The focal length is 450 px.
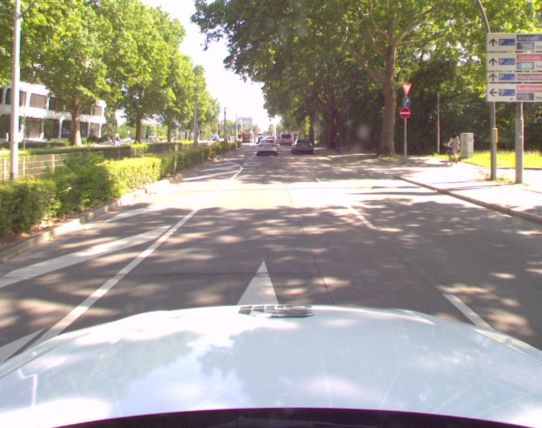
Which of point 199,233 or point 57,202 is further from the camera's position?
point 57,202

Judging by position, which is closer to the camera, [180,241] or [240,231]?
[180,241]

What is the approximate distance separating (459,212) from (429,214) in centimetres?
89

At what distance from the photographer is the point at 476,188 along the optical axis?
515 inches

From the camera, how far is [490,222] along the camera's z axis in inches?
342

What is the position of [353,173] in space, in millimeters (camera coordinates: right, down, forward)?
(3586, -1799, 19693)

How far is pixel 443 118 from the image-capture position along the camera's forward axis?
32713 mm

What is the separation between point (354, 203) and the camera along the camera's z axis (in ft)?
34.8

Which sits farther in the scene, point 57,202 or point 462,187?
point 462,187

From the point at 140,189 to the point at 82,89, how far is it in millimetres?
36084

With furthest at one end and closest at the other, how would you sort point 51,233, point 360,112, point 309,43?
point 360,112 → point 309,43 → point 51,233

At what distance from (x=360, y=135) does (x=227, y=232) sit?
45943 millimetres

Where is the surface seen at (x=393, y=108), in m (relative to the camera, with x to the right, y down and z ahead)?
(7.99, -6.80, 28.81)

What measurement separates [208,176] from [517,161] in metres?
16.2

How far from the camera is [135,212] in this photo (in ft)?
31.8

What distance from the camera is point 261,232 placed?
24.5 ft

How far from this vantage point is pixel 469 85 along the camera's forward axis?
28.1 m

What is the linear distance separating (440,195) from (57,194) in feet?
31.0

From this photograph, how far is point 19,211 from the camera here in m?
6.88

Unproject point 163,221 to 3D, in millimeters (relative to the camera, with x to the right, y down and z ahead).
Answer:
(-1986, 120, 8488)

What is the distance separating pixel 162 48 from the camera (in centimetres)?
5706

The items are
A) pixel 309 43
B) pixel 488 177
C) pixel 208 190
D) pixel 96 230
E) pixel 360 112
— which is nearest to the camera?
pixel 96 230

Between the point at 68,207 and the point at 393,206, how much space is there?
682cm
